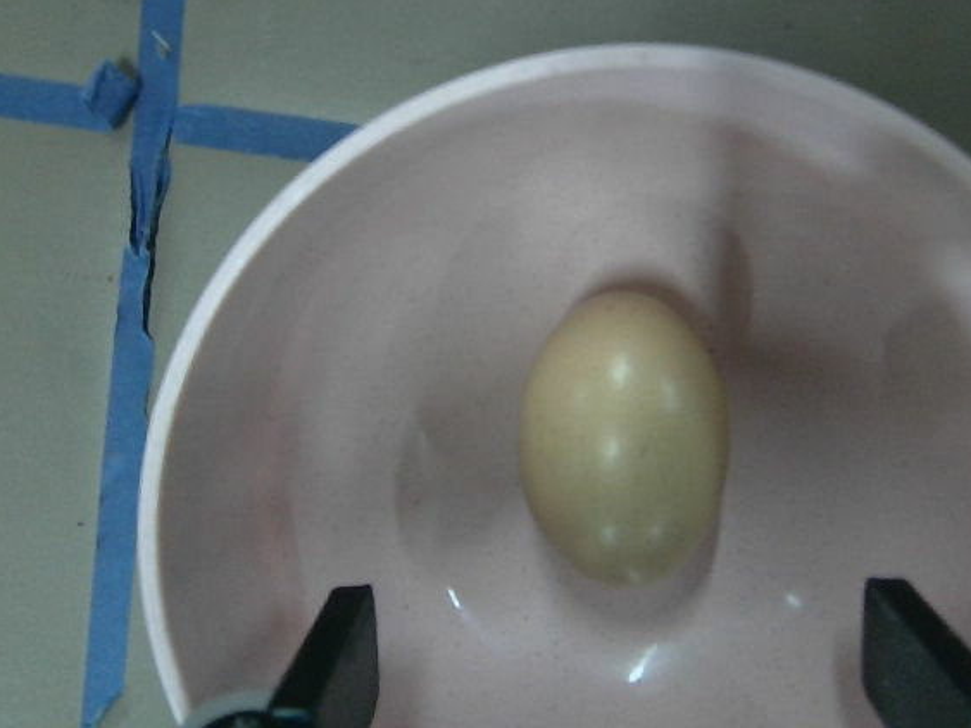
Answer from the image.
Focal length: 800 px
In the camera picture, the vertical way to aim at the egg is up.
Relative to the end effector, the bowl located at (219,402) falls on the left.
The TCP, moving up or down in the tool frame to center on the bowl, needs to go forty-seven millimetres up.
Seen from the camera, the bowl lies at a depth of one hundred twenty-eight millimetres.
